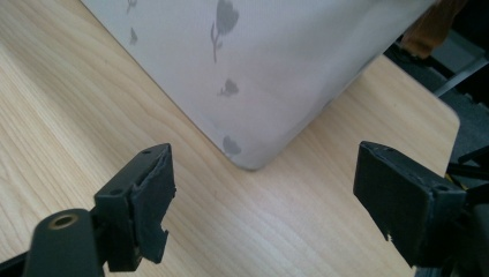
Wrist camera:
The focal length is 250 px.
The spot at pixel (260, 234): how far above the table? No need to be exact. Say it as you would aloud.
zero inches
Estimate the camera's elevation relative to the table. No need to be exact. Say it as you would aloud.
eight inches
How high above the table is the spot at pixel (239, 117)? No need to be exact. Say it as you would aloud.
two inches
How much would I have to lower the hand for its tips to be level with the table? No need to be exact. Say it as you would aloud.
four inches
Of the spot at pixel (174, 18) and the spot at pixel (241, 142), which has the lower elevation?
the spot at pixel (241, 142)
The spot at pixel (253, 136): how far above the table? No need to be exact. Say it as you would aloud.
two inches
